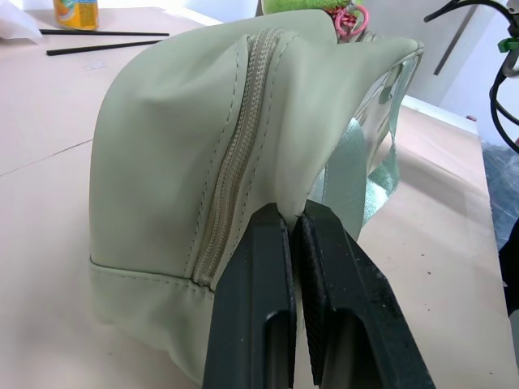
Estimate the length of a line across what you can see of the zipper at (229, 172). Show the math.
Actual size ≈ 8.9 cm
Edges: (200, 283), (267, 29)
Apparent size = √((267 - 200)² + (283 - 29)²) = 263 px
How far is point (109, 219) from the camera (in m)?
0.107
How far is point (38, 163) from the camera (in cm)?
24.5
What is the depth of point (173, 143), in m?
0.099
